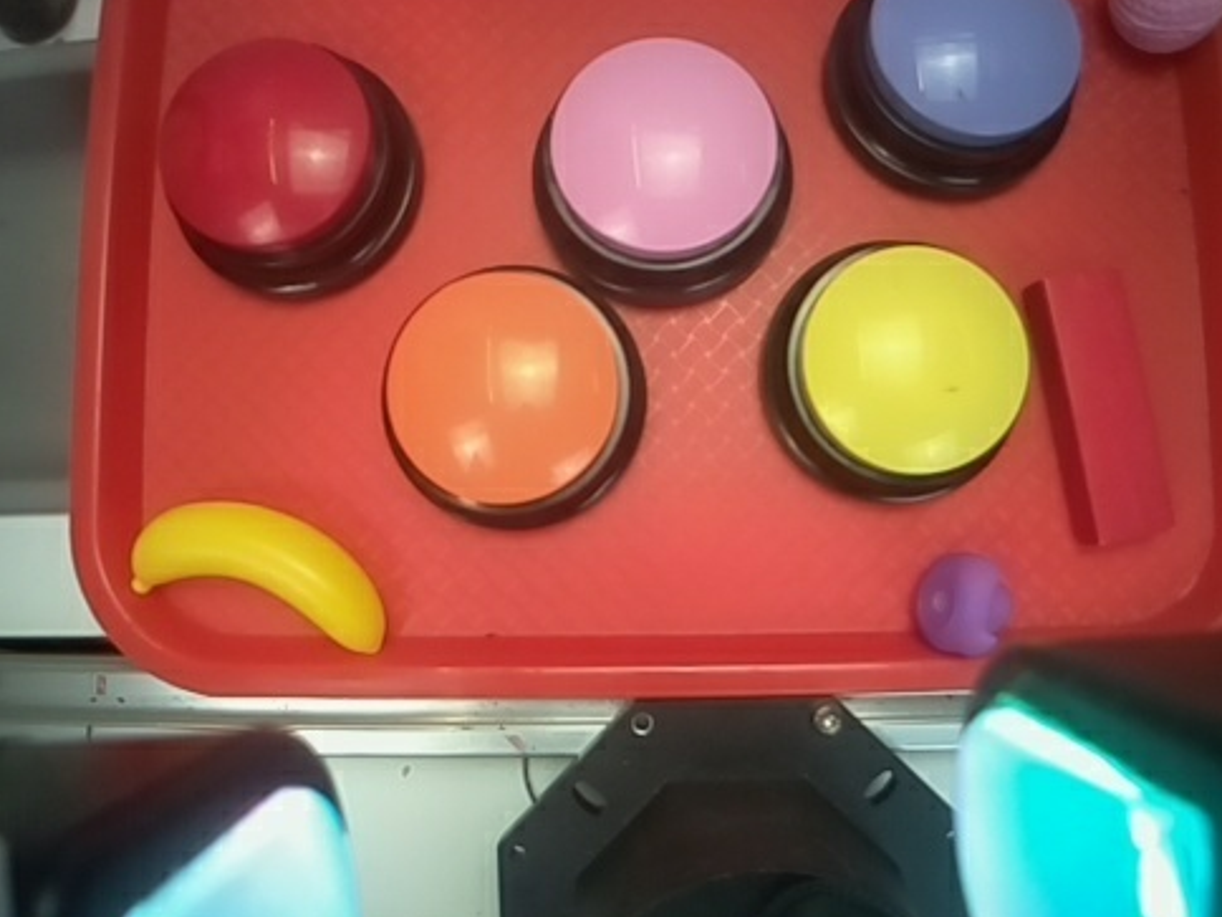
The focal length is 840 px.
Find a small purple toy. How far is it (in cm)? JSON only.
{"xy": [960, 599], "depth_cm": 25.7}
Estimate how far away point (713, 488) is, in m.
0.286
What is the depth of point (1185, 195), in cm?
29.5
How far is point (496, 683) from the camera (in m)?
0.271
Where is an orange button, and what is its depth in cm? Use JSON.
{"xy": [508, 385], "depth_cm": 24.8}
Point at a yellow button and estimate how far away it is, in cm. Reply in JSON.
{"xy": [910, 362], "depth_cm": 25.0}
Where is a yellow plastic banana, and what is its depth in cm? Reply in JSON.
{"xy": [261, 572], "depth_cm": 26.2}
